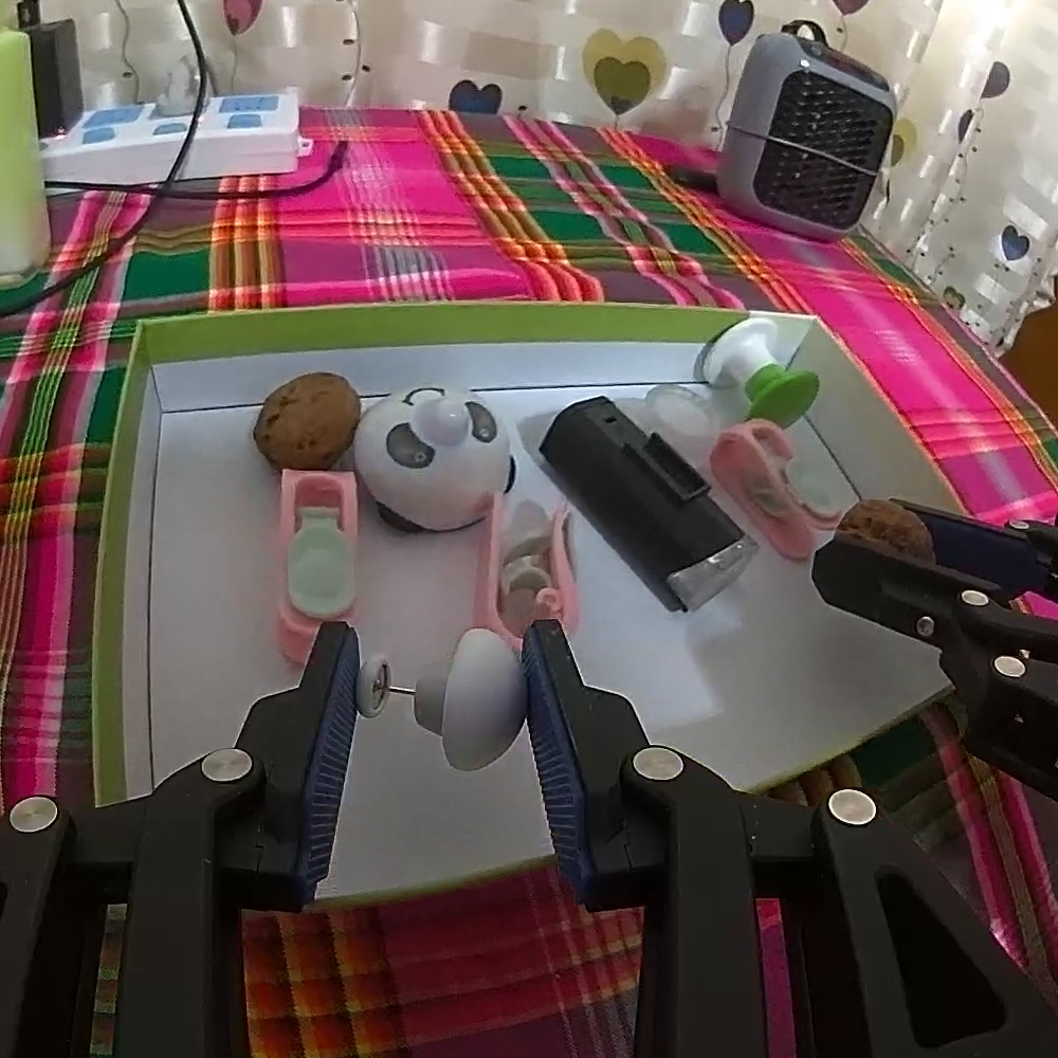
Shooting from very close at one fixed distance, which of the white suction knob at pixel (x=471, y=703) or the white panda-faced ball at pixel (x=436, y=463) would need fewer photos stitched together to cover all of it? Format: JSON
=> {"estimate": "the white suction knob"}
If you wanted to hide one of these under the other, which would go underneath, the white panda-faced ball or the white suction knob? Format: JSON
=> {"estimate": "the white suction knob"}
